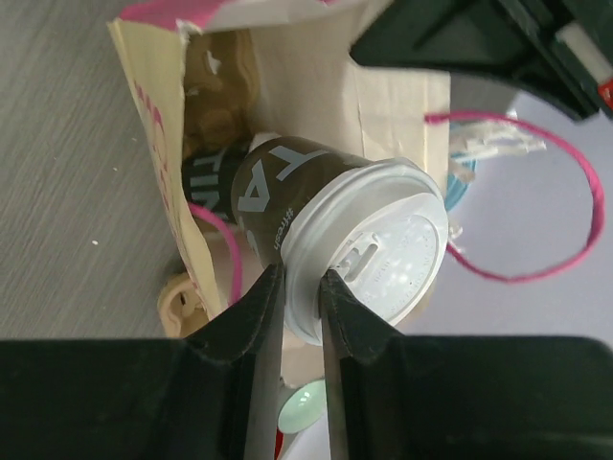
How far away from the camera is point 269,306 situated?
99mm

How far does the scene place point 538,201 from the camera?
2.103 feet

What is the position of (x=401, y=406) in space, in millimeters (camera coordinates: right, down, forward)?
(8, 15, 32)

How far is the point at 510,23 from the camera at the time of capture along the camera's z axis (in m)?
0.16

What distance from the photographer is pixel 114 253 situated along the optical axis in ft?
1.31

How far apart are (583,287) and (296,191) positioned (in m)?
0.58

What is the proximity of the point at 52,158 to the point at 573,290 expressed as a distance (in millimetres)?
691

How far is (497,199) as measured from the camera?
69.0 centimetres

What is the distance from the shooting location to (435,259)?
0.17m

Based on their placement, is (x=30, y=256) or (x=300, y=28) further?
(x=30, y=256)

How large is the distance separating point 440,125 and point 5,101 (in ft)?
1.10

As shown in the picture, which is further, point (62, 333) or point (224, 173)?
point (62, 333)

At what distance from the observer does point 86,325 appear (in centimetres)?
41.5

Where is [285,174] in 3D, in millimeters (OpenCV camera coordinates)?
(-10, -25, 172)

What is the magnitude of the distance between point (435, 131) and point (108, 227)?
0.33m

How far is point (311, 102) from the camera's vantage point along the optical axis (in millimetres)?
259

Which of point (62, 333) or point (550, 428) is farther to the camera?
point (62, 333)

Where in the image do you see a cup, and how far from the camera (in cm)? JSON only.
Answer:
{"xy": [330, 216], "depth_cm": 14.1}
